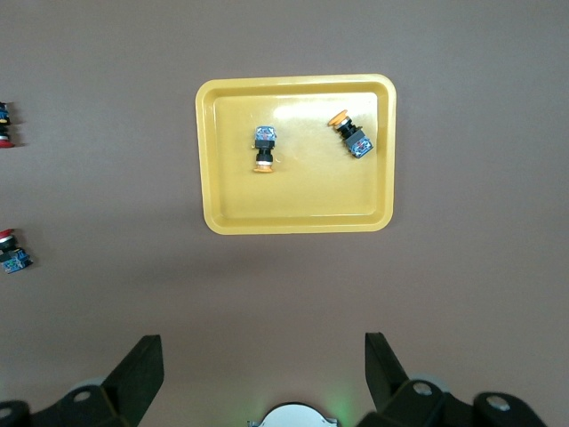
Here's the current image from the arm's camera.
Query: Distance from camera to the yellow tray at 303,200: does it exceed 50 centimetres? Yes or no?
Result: Yes
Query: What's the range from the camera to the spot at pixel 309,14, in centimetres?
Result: Maybe 56.1 centimetres.
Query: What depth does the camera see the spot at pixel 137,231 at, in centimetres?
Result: I'd say 64.9 centimetres.
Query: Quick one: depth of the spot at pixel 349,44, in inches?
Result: Approximately 22.4 inches.
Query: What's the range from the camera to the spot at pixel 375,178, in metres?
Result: Estimated at 0.613 metres.
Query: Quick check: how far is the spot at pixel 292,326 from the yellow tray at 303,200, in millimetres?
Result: It's about 250 millimetres.
